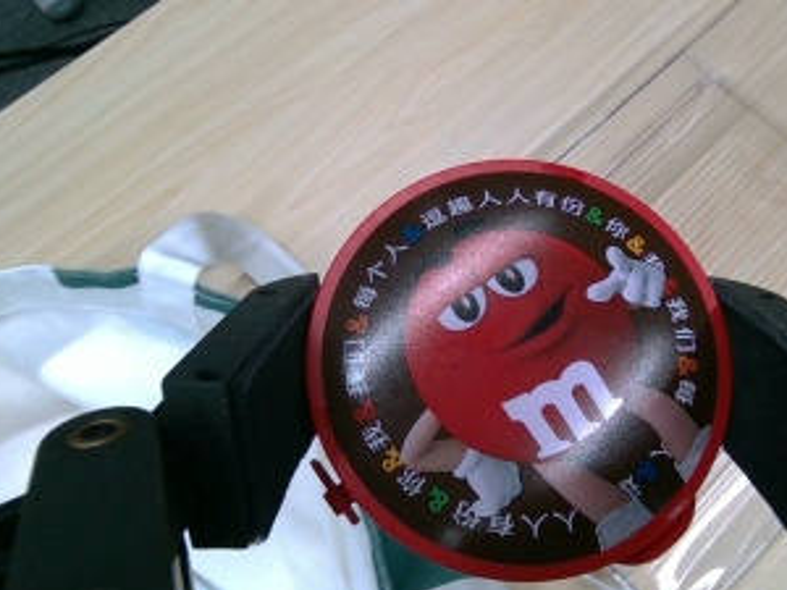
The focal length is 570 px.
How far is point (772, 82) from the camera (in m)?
0.341
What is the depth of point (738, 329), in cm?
8.6
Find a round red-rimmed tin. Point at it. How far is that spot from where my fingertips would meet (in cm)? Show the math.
Where the fingertips would meet: at (523, 325), depth ≈ 11.2 cm
Round red-rimmed tin: at (520, 397), depth ≈ 7.9 cm
Forward = object depth - fingertip depth = 7.9 - 11.2 = -3.3 cm
Right of the fingertips ≈ -0.3 cm
Down from the fingertips ≈ 0.9 cm
Distance = √(forward² + right² + down²) = √((-3.3)² + (-0.3)² + 0.9²) = 3.4 cm
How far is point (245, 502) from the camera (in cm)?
7.0
